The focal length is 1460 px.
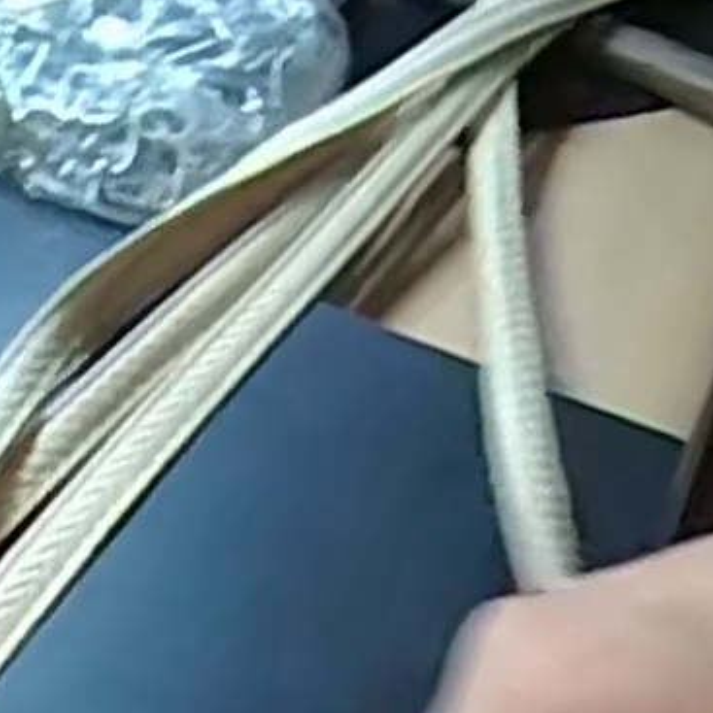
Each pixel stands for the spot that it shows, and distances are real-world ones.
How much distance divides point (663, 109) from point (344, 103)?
6.57 inches

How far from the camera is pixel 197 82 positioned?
520 millimetres

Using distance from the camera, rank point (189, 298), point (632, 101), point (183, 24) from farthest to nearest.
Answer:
point (632, 101) → point (183, 24) → point (189, 298)

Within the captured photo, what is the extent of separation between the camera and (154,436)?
1.449ft

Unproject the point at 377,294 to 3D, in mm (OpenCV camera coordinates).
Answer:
(8, -25, 586)

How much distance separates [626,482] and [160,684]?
164 millimetres

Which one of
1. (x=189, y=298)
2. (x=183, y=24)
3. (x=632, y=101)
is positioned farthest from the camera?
(x=632, y=101)

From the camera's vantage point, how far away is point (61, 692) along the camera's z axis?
1.275 feet

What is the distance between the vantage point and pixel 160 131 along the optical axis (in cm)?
50.8

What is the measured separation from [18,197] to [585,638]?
296 mm

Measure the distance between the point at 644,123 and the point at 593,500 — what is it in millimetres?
213

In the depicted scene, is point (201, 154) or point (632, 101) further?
point (632, 101)

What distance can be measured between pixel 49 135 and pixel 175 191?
48 mm

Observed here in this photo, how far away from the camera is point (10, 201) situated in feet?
1.679

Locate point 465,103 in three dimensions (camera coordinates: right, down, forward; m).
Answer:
(0.041, -0.094, 0.541)

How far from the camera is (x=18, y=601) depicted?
0.401 meters

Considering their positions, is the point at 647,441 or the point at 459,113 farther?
the point at 459,113

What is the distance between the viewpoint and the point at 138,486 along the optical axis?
1.422 feet

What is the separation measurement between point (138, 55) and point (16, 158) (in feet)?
0.188

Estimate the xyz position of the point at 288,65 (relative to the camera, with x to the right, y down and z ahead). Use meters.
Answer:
(-0.025, -0.109, 0.537)

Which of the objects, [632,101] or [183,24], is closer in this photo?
[183,24]

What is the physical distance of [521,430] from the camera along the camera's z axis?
452mm

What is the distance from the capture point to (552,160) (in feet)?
2.055
